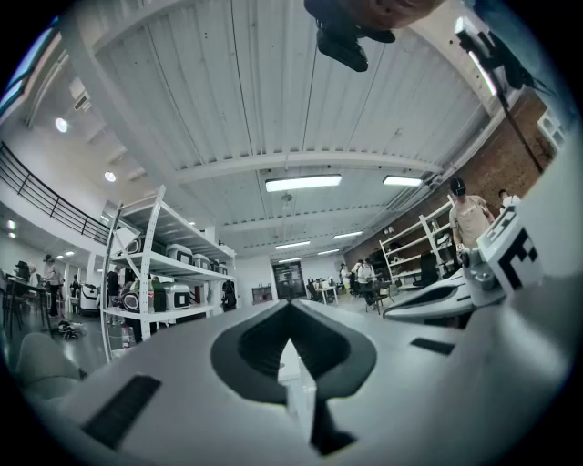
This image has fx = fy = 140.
Point (288, 109) sits 1.24 m from the camera.
Measured from the camera, point (243, 135) is 1.44 m away.
Point (362, 237) lies at roughly 5.33 m from the camera.
The camera's distance to point (244, 262) comes out to 5.77 m.
